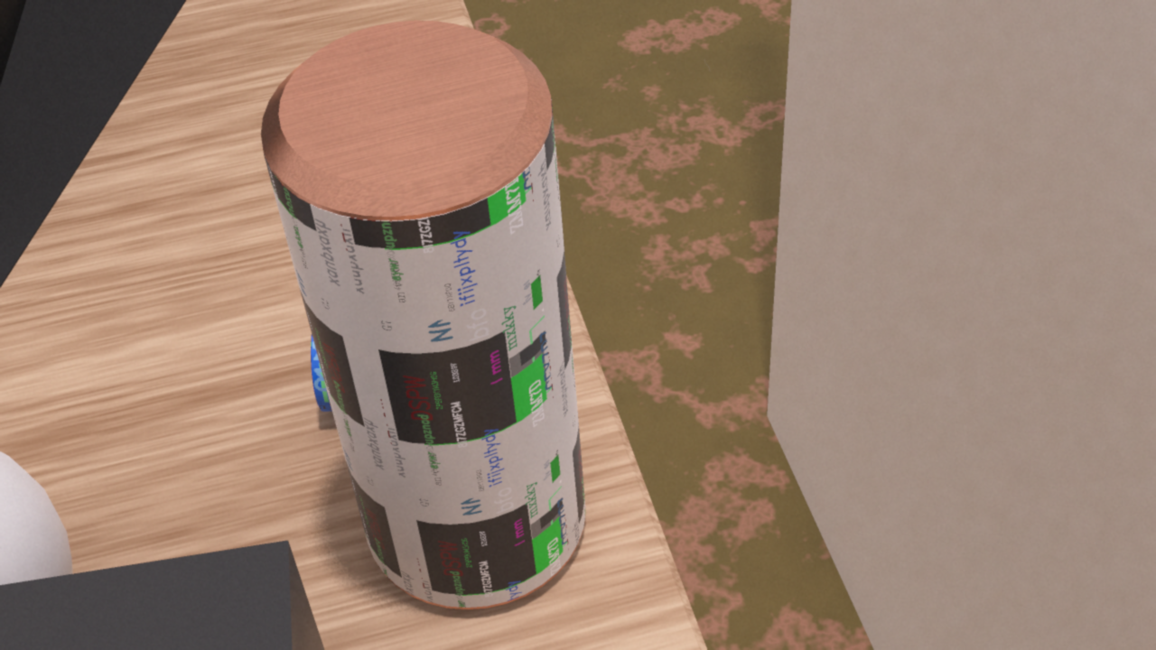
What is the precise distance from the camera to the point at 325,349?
0.311m

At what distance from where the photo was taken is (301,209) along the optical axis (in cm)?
27.8

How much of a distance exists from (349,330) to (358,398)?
0.022 metres

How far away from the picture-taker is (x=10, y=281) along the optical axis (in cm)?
44.9

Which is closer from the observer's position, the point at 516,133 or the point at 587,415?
the point at 516,133

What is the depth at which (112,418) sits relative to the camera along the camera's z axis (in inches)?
16.26

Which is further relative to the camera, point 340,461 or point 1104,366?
point 1104,366

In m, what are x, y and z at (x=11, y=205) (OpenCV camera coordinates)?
(-0.168, -0.035, 0.469)

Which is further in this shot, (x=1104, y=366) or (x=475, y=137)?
(x=1104, y=366)

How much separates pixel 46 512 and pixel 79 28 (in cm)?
23.5

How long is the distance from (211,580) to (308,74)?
0.320 feet

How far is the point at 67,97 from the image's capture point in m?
0.501

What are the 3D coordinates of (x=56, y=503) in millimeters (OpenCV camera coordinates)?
(-130, 45, 396)

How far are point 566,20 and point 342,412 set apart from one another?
1631 mm

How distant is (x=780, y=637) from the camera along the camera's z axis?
1333 mm

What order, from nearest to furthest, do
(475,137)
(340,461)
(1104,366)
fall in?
1. (475,137)
2. (340,461)
3. (1104,366)

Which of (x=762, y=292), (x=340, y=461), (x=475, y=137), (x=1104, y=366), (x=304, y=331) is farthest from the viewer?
(x=762, y=292)

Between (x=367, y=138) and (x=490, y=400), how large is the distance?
0.061 meters

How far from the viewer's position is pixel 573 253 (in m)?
1.648

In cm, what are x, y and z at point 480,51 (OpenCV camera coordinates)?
(-1.8, -5.1, 29.3)

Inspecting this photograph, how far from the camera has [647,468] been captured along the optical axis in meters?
1.458

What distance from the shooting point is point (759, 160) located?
1.727 metres

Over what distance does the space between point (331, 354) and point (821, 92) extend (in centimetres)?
85.5
